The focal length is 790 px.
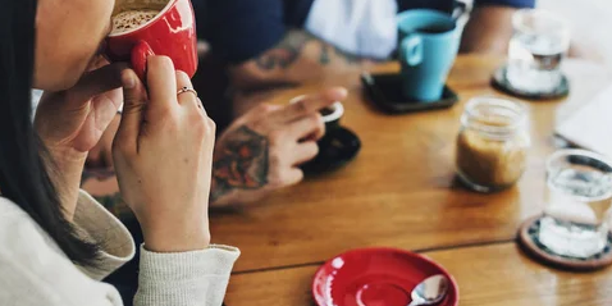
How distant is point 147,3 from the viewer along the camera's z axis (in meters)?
1.08

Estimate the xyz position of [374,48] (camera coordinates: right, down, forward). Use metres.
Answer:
(0.20, -0.31, 2.30)

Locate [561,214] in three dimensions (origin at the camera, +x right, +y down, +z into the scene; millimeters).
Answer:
(372, 89, 1150)

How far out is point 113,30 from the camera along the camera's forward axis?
1003 mm

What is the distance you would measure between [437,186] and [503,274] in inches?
9.3

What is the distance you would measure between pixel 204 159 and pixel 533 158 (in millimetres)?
647

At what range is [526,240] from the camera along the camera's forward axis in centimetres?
114

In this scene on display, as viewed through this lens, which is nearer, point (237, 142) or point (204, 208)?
point (204, 208)

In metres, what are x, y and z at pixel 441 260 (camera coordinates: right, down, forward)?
(0.19, 0.15, 1.11)

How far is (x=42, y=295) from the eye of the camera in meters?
0.75

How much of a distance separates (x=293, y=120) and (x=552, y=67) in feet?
1.91

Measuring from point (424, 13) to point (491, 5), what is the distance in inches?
25.5

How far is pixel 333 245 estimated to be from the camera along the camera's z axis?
3.75 ft

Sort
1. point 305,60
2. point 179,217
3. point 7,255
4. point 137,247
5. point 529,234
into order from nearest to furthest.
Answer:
point 7,255 → point 179,217 → point 529,234 → point 137,247 → point 305,60

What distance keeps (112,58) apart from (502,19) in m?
1.40

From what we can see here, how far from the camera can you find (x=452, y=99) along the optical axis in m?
1.54

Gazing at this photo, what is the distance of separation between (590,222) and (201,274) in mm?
565

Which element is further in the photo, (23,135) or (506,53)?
(506,53)

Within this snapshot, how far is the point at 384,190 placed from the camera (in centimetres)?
127

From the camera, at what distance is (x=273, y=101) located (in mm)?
1552

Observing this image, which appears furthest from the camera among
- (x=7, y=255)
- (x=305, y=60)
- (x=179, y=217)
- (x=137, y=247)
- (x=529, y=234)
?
(x=305, y=60)

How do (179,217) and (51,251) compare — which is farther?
(179,217)

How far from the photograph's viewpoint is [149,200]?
951 mm
